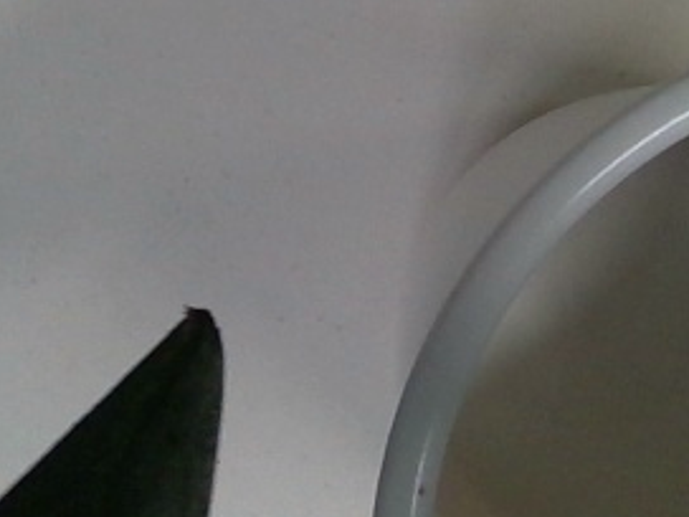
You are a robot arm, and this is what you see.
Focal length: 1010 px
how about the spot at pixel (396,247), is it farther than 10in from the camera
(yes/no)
no
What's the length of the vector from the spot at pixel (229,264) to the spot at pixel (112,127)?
around 1.2in
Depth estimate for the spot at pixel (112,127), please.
around 6.5in
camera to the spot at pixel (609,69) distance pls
around 6.4in
